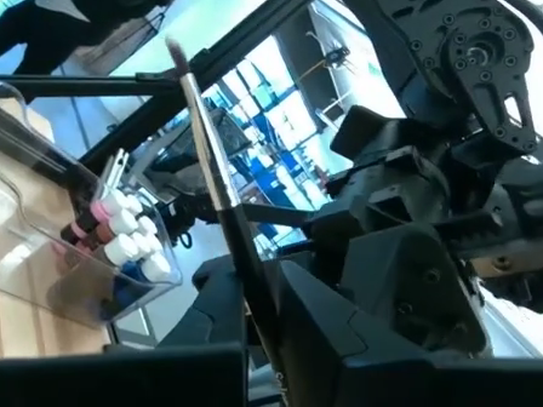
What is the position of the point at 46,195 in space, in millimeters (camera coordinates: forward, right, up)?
(507, -306, 11)

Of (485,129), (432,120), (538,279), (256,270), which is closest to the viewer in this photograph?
(256,270)

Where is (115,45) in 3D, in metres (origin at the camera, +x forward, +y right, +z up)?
(4.530, -1.854, 1.880)

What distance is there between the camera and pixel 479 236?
145 mm

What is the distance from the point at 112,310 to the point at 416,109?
0.360 meters

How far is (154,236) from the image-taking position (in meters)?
0.467

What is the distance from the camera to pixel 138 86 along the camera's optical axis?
1.721 ft

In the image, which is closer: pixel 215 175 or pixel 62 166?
pixel 215 175

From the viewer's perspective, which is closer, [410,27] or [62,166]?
[410,27]

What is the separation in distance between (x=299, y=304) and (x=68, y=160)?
1.835 ft

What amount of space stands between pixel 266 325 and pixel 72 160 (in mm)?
565

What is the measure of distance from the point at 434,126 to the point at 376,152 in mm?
45

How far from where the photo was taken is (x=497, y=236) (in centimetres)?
14.3

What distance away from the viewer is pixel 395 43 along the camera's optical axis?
9.06 inches

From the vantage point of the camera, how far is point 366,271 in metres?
0.134

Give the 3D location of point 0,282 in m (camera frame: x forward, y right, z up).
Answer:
(0.332, -0.246, -0.072)

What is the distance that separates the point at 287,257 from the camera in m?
0.171

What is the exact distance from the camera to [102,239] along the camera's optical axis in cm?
42.4

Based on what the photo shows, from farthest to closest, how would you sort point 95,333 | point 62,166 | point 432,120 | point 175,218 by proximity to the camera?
point 175,218 → point 62,166 → point 95,333 → point 432,120

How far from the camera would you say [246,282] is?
0.090 meters

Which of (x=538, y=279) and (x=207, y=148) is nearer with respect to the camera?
(x=207, y=148)

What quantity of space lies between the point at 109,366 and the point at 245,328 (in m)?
0.035
